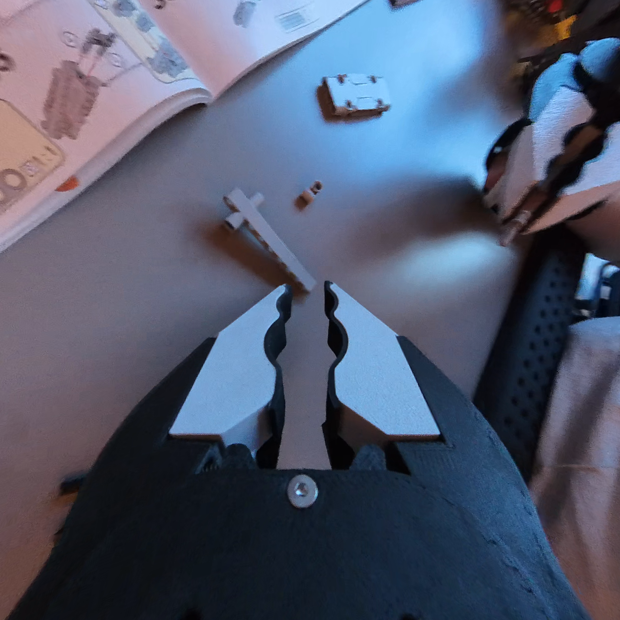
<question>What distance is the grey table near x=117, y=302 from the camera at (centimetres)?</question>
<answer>about 12.0 centimetres</answer>
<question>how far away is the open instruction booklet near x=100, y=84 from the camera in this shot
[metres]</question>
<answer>about 0.102 metres</answer>
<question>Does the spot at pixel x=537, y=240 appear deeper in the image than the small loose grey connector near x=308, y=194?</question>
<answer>yes</answer>
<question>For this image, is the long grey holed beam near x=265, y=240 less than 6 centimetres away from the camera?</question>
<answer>no</answer>
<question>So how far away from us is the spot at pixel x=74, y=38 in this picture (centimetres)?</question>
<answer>about 9.8 centimetres</answer>
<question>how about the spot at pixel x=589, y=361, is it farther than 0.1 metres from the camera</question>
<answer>yes</answer>
